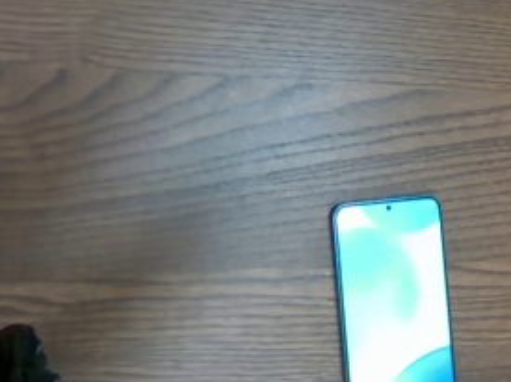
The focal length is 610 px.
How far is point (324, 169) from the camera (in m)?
0.393
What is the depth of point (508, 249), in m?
0.432
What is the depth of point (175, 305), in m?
0.360
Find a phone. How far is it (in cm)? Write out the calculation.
Pixel: (389, 238)
Edge pixels: (342, 327), (450, 318)
Size in pixels = sqrt((450 - 342)**2 + (327 - 318)**2) = 108 px
Physical size ~ 7.5 cm
Depth = focal length * physical size / size in pixels = 610 * 7.5 / 108 = 42.4 cm
